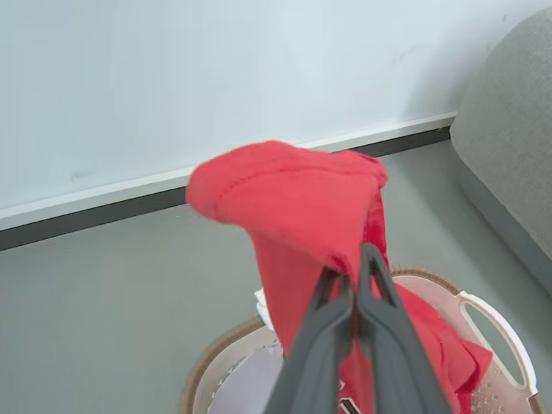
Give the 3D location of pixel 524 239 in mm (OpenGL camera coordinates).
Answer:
(368, -46, -458)

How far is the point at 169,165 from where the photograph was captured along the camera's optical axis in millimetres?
569

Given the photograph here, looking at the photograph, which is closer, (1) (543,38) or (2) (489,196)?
(1) (543,38)

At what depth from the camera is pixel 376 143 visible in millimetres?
666

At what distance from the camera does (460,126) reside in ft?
1.741

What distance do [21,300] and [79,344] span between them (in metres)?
0.113

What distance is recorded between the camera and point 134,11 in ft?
1.331

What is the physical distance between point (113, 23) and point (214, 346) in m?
0.349

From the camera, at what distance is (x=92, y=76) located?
442 millimetres

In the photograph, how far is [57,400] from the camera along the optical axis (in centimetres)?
44.3

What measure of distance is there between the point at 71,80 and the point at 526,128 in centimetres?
55.3

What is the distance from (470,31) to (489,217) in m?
0.318

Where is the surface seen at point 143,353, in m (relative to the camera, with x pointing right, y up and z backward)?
(-0.168, -0.188, -0.475)

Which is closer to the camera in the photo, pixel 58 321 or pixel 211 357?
pixel 211 357

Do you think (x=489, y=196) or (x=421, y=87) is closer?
(x=489, y=196)

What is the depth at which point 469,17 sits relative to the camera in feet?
1.726

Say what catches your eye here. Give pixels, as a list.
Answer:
- basket [504,354]
- clothing [296,196]

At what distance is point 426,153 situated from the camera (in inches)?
27.90
